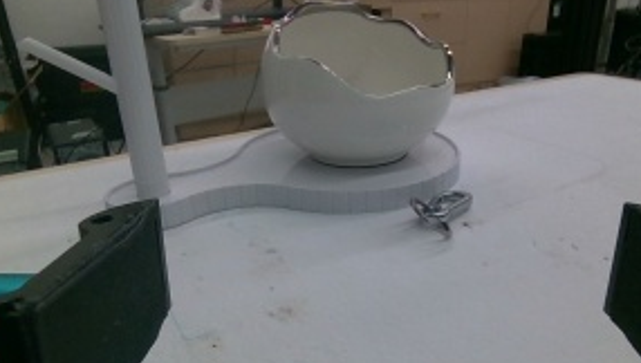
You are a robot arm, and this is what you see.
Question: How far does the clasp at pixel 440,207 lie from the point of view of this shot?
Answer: 0.300 m.

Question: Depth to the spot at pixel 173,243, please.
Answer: 0.274 m.

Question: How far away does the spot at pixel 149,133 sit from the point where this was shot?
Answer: 0.294 m.

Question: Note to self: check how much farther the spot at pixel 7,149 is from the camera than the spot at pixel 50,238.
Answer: 1.124 m.

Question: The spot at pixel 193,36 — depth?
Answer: 1.456 m.

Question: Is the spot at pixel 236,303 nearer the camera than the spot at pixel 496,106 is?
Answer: Yes.

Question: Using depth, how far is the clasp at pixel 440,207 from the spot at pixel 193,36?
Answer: 1.314 m.

